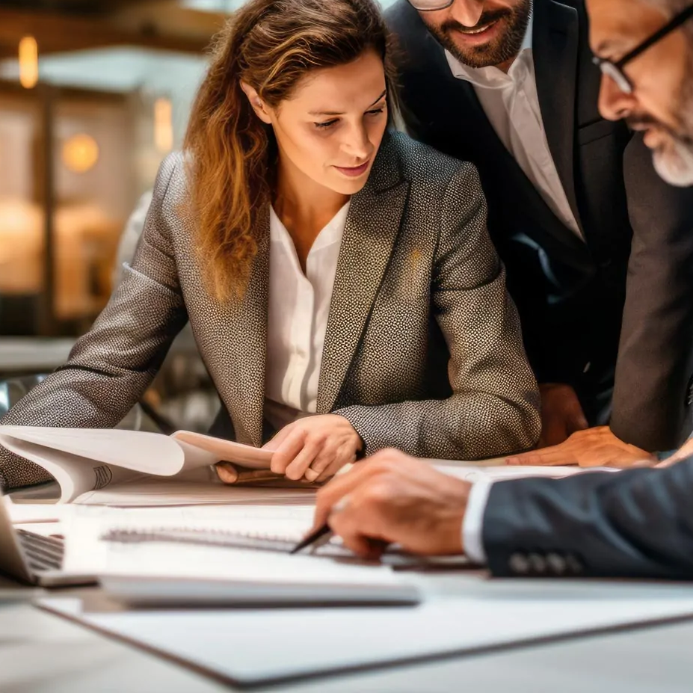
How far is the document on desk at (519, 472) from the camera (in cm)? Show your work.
Endpoints: (430, 464), (617, 471)
Actual size ~ 24.2 cm
Size in pixels = sqrt((617 - 430)**2 + (471 - 464)**2) = 187 px
Focal length ~ 1260 px
Distance from the camera = focal length * actual size / size in pixels = 1260 * 24.2 / 187 = 163.1 cm
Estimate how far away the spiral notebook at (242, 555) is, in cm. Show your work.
Endpoints: (64, 569), (390, 571)
Actual size ~ 30.4 cm
Size in pixels = sqrt((390 - 64)**2 + (571 - 569)**2) = 326 px
Distance from the camera = focal length * actual size / size in pixels = 1260 * 30.4 / 326 = 117.5 cm
